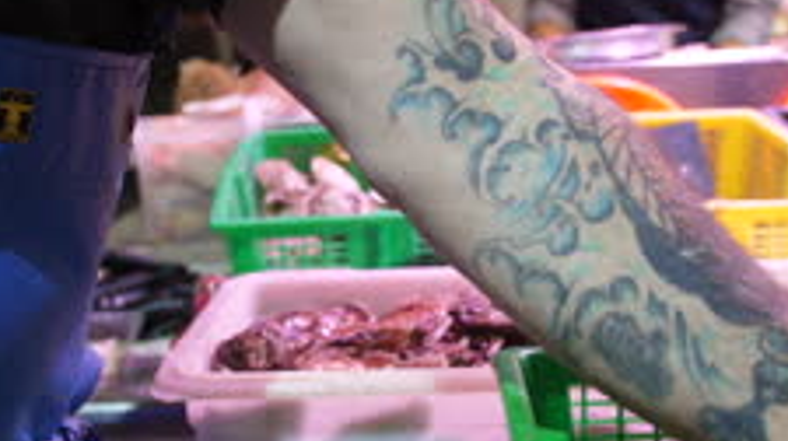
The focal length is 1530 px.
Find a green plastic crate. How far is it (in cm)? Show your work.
Location: (302, 232)
Edge pixels: (218, 187), (429, 260)
Apparent span = √((429 − 218)² + (260 − 187)²) = 223 px
True span ≈ 20.5 cm
Depth = focal length × true span ÷ apparent span = 1530 × 20.5 ÷ 223 = 140.7 cm
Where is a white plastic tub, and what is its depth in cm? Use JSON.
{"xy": [401, 407], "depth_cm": 105.2}
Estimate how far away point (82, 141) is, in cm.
87.5
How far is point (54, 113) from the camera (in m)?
0.85
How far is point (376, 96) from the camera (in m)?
0.86
